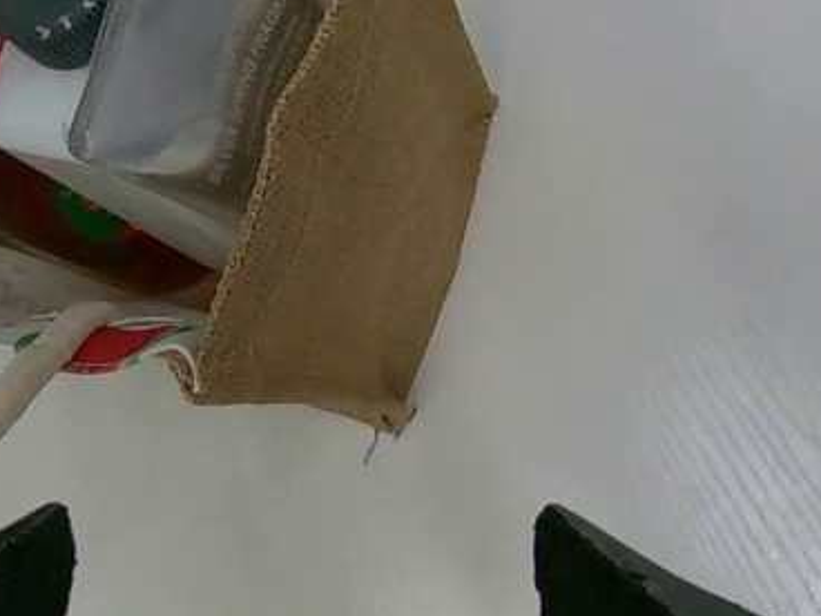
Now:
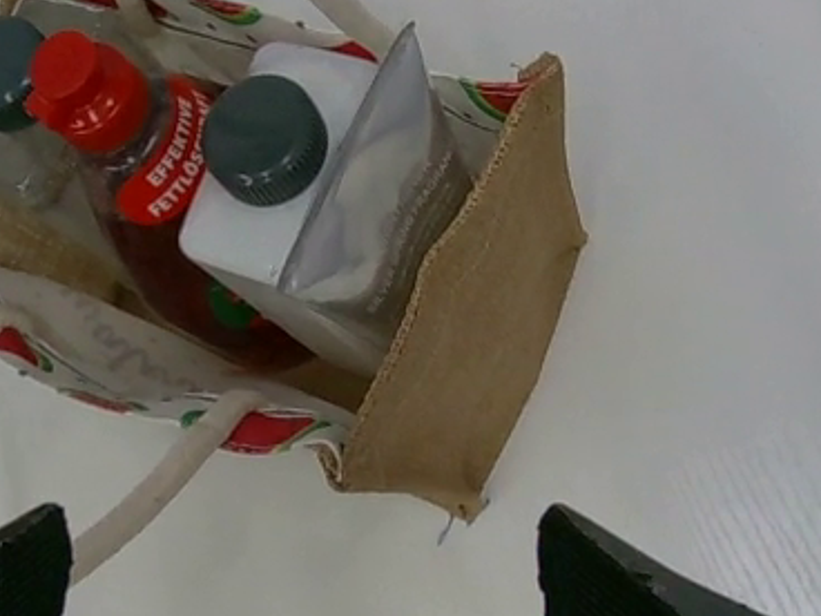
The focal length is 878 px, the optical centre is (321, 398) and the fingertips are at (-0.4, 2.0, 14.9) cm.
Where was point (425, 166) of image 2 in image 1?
out of view
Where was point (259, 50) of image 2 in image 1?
out of view
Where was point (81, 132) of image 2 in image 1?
out of view
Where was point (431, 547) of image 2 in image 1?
[357, 467]
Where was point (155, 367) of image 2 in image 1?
[18, 297]
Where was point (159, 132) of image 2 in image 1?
out of view
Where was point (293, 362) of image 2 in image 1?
[190, 279]
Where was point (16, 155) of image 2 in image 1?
out of view
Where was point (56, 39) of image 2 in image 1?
out of view
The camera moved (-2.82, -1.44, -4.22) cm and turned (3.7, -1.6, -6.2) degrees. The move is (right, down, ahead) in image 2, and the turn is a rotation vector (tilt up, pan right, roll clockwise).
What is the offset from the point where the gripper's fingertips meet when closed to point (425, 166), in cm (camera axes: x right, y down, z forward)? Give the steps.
Same point in image 1: out of view, so can't triangulate
Estimated depth ~ 24.5 cm
Right of the camera = (x - centre x) * depth / focal length = (425 - 321) * 24.5 / 878 = 2.9 cm
Down from the camera = (y - centre y) * depth / focal length = (166 - 398) * 24.5 / 878 = -6.5 cm
From the fingertips = (right, down, depth) - fingertips = (2.9, -6.5, 24.5) - (-0.4, 2.0, 14.9) = (3.3, -8.5, 9.6) cm
Between the fingers? no
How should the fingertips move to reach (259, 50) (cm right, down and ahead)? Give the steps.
Same point in image 1: out of view, so can't triangulate
Estimated depth ~ 26.9 cm
Right of the camera = (x - centre x) * depth / focal length = (259 - 321) * 26.9 / 878 = -1.9 cm
Down from the camera = (y - centre y) * depth / focal length = (50 - 398) * 26.9 / 878 = -10.7 cm
From the fingertips = (right, down, depth) - fingertips = (-1.9, -10.7, 26.9) - (-0.4, 2.0, 14.9) = (-1.5, -12.7, 12.0) cm
Between the fingers? no
